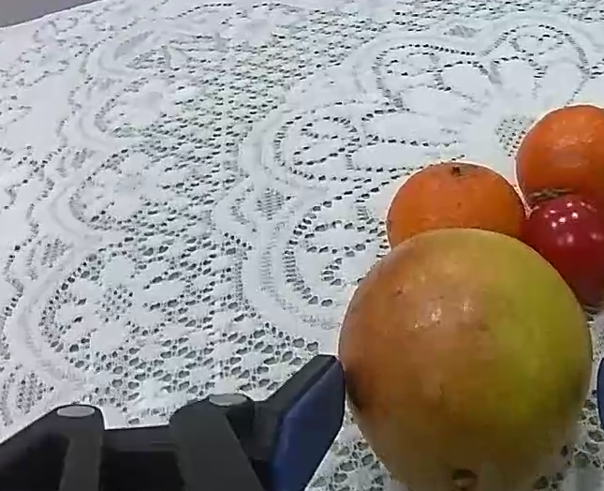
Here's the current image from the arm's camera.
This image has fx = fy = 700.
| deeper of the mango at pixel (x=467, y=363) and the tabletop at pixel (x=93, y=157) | tabletop |
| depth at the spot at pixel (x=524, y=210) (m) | 0.22 |
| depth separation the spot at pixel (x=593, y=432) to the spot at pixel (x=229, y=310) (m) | 0.07 |
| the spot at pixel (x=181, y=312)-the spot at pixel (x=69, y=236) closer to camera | spot at pixel (x=181, y=312) |
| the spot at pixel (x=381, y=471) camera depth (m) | 0.19 |
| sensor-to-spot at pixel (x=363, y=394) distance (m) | 0.16 |
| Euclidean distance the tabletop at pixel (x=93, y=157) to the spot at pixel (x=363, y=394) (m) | 0.23 |
